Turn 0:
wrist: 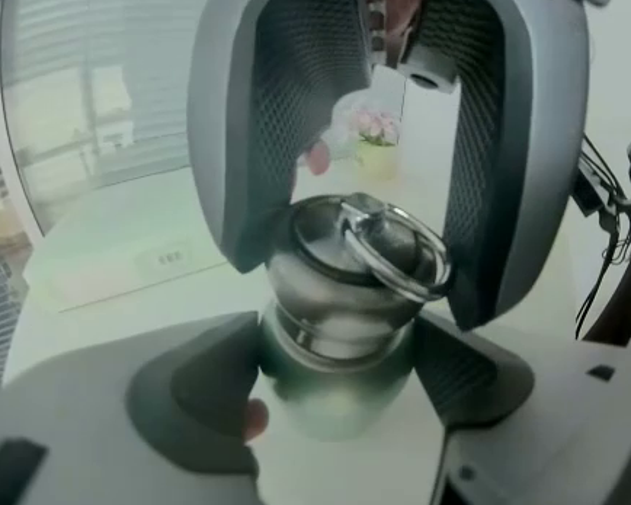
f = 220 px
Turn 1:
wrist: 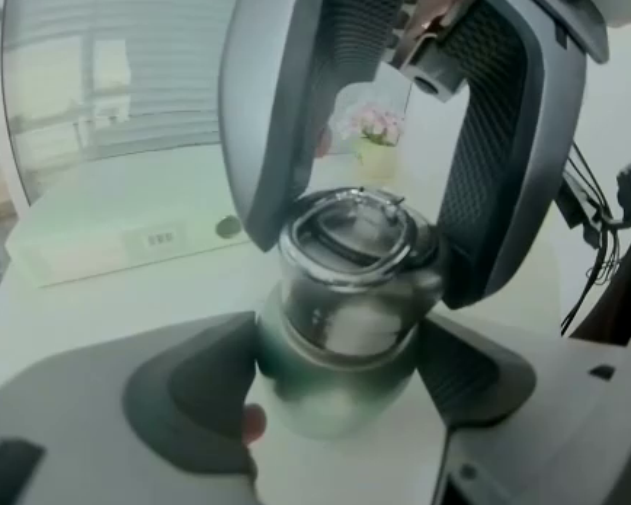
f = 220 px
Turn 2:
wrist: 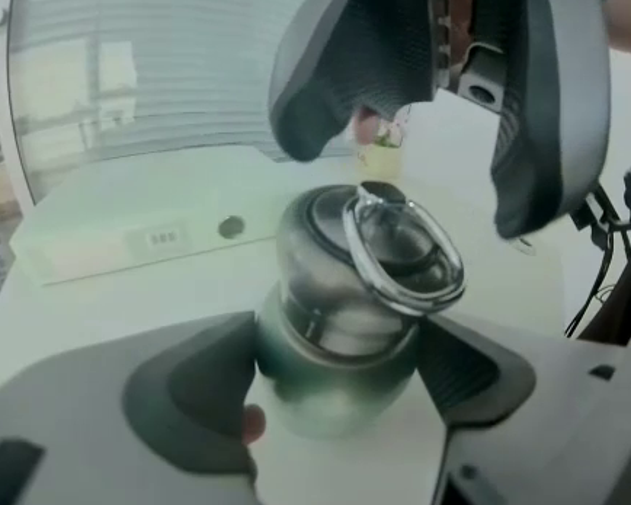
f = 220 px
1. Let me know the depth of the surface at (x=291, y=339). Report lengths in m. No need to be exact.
Along the camera's viewing axis, the surface at (x=291, y=339) is 0.07 meters out.
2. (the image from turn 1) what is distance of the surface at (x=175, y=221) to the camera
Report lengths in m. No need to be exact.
The estimated depth of the surface at (x=175, y=221) from the camera is 0.19 meters.
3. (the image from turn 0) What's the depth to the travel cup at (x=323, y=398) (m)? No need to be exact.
Looking through the camera, the travel cup at (x=323, y=398) is about 0.06 meters away.
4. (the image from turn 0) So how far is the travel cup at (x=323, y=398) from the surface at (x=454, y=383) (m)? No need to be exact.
The 3D distance between the travel cup at (x=323, y=398) and the surface at (x=454, y=383) comes to 0.04 meters.
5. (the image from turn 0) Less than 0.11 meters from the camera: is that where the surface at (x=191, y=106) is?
yes
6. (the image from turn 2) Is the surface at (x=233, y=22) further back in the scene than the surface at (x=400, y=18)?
yes
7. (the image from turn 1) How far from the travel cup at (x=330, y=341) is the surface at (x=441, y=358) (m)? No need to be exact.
From the surface at (x=441, y=358) to the travel cup at (x=330, y=341) it is 0.03 meters.
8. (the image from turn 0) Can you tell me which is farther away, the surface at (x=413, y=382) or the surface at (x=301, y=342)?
From the camera's viewpoint, the farther of the surface at (x=413, y=382) and the surface at (x=301, y=342) is the surface at (x=413, y=382).
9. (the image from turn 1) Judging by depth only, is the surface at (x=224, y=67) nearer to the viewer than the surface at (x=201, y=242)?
yes
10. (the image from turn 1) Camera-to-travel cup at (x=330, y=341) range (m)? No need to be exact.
In camera coordinates, the travel cup at (x=330, y=341) has a depth of 0.05 meters.
